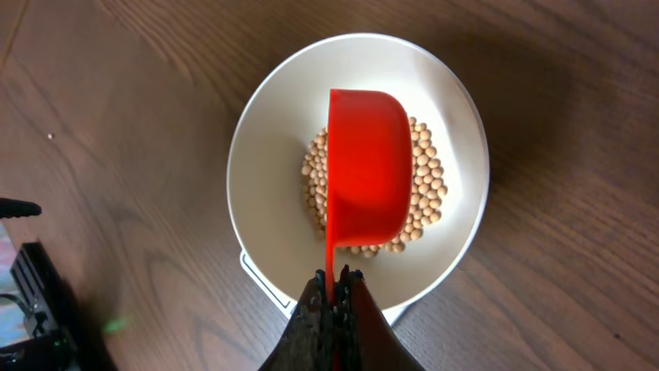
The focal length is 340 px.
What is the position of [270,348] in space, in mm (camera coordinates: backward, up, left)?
(-333, -165, 56)

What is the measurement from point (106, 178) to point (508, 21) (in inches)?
20.54

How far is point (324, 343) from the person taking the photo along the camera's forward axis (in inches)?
2.41

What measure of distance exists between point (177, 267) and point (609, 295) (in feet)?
1.340

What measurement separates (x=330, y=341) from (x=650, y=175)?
10.00 inches

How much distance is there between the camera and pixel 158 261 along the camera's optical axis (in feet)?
1.368

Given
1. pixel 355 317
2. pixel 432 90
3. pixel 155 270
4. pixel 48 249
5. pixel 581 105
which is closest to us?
pixel 355 317

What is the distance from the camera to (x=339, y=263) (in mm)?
250

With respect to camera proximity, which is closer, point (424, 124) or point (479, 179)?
point (479, 179)

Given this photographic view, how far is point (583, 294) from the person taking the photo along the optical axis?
22.1 cm

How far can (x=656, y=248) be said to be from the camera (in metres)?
0.206

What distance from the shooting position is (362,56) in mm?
209

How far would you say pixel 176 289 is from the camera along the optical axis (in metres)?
0.399

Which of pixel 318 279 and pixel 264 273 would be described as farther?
pixel 264 273

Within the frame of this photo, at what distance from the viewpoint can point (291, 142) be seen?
0.861 ft

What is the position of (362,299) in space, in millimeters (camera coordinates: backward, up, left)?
(-76, -26, -8)

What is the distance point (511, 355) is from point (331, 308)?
23.1 cm

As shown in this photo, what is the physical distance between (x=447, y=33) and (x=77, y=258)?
1.894 feet

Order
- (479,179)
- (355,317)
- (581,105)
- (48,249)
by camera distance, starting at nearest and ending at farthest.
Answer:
(355,317) < (479,179) < (581,105) < (48,249)

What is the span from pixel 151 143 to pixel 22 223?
14.45 inches

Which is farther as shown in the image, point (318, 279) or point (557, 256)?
point (557, 256)

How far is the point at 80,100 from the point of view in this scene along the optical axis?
523mm

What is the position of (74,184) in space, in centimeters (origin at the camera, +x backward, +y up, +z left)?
(-51.5, -0.2, 39.2)
